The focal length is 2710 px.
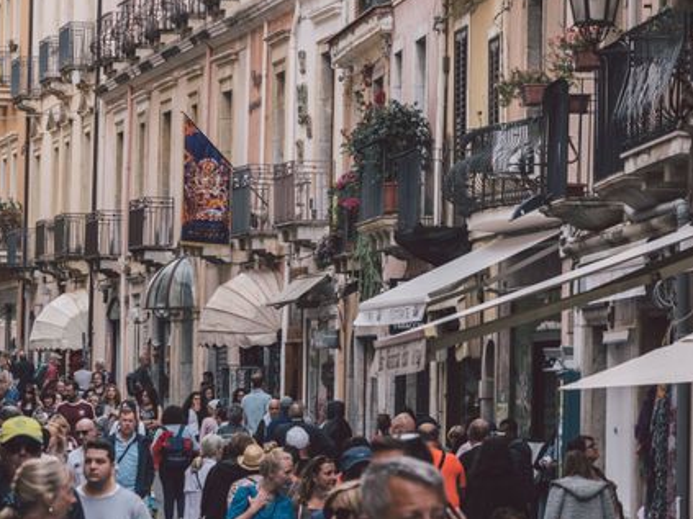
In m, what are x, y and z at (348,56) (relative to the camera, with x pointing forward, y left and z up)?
(37.49, -0.02, 2.81)

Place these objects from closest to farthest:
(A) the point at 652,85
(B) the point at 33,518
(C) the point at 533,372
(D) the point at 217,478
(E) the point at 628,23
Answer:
(B) the point at 33,518
(D) the point at 217,478
(A) the point at 652,85
(E) the point at 628,23
(C) the point at 533,372

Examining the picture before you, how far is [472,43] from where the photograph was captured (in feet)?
103

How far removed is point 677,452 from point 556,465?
11.6 feet

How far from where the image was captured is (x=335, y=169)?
39.2 m

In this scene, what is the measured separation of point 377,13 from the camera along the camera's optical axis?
35.7m

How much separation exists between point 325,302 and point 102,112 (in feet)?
58.3

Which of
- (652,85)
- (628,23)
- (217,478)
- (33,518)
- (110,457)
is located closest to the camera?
(33,518)

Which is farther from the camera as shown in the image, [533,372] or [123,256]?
[123,256]

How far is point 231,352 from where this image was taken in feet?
146

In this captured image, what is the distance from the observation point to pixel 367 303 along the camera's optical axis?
26.6m

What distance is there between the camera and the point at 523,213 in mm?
25955

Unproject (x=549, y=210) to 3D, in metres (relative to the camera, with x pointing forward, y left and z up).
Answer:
(24.69, -1.85, 0.45)

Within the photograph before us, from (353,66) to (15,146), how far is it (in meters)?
29.6

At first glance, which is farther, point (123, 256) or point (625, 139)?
point (123, 256)

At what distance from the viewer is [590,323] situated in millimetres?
26319

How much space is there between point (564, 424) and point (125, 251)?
27.1 m

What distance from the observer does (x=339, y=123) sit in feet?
128

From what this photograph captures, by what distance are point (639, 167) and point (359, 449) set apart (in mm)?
6335

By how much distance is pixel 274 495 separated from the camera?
14983 millimetres

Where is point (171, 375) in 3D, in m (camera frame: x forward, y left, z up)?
(49.34, 3.19, -2.11)

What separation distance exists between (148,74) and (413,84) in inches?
687

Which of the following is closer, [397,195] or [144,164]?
[397,195]
